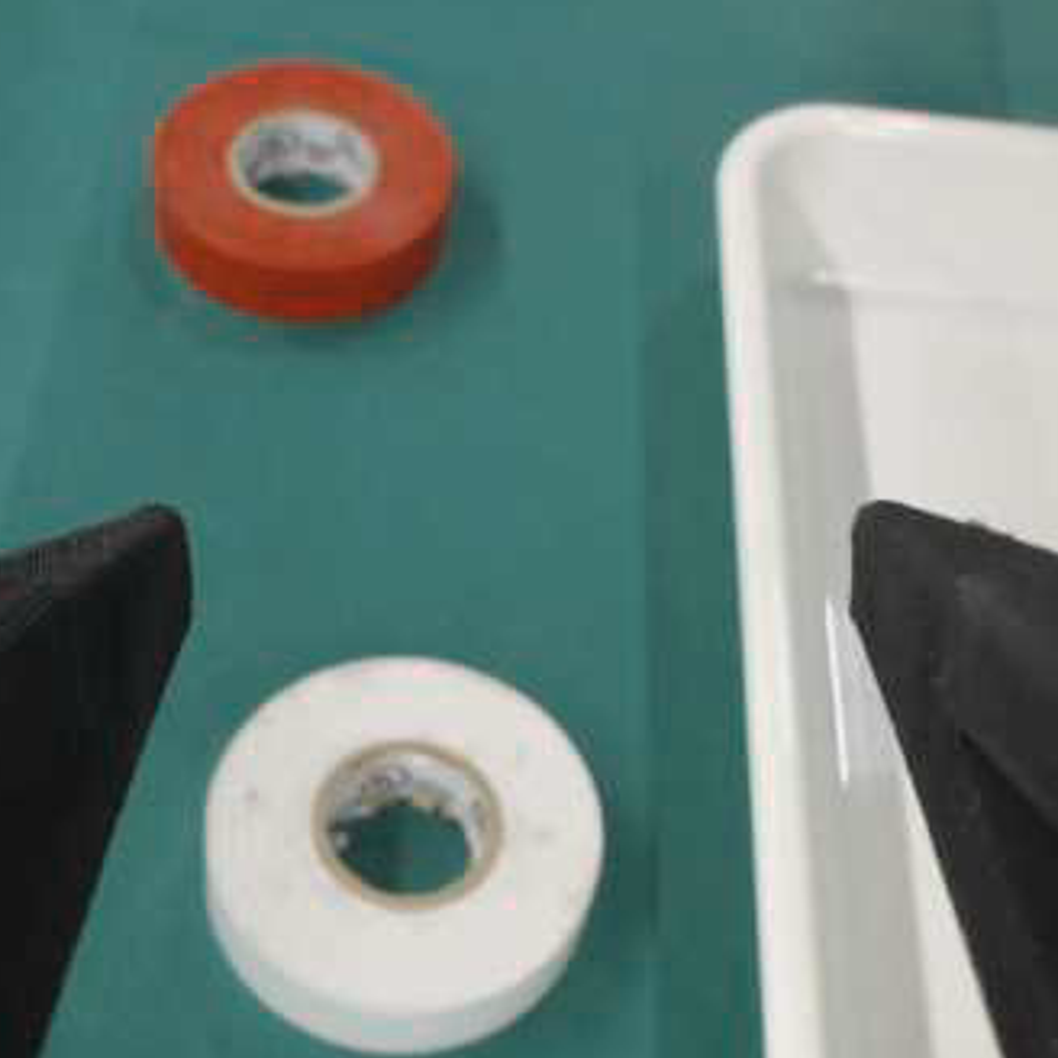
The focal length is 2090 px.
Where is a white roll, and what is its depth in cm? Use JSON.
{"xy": [369, 969], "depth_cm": 38.2}
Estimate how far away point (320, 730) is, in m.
0.415
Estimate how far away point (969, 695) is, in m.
0.130
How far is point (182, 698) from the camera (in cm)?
43.0
